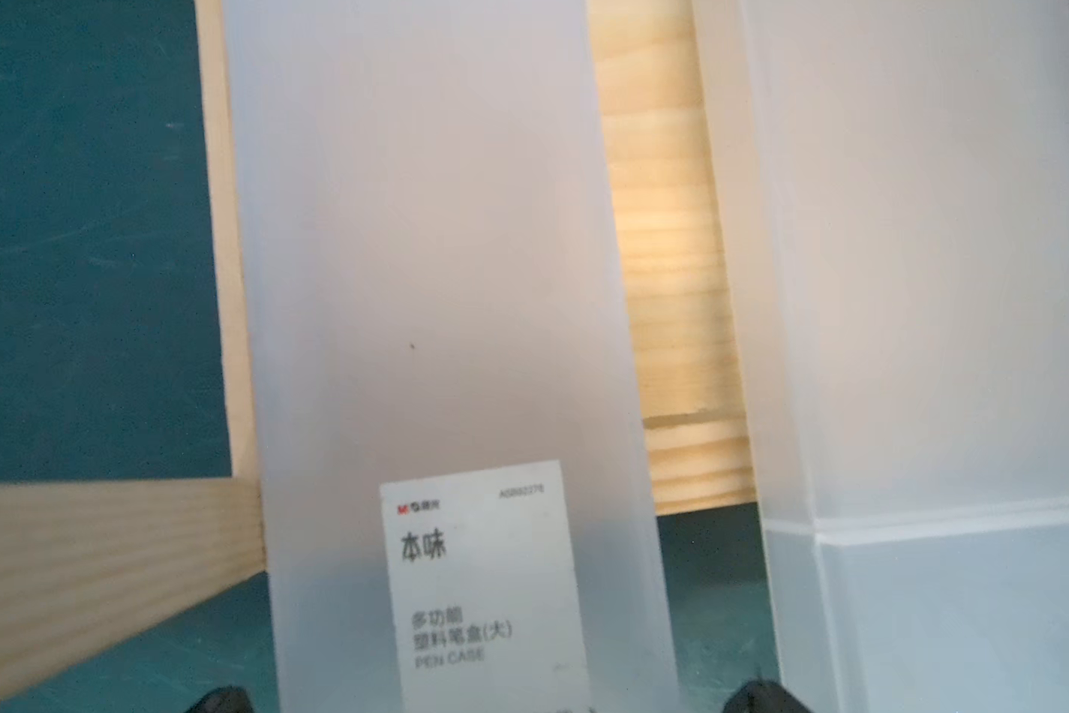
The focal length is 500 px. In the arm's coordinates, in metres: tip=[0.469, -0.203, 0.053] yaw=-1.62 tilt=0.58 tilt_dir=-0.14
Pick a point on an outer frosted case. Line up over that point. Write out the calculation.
Outer frosted case: at (955, 428)
Where the gripper would land: (501, 677)
Offset right in the image: about 0.093 m
Offset up in the image: about 0.045 m
Image right, in the arm's axes = (cos(yaw), sin(yaw)) = (cos(-1.62), sin(-1.62)) = (-0.049, -0.999)
Image up, in the arm's axes = (-sin(yaw), cos(yaw)) = (0.999, -0.049)
Move = offset right * image right + offset up * image up = 0.093 * (-0.049, -0.999) + 0.045 * (0.999, -0.049) = (0.040, -0.095) m
New position = tip + move = (0.469, -0.203) + (0.040, -0.095) = (0.509, -0.298) m
Distance to move = sqrt(0.040^2 + (-0.095)^2) = 0.103 m
Lined up before moving (within 0.02 m)? 0.103 >= 0.02, so no
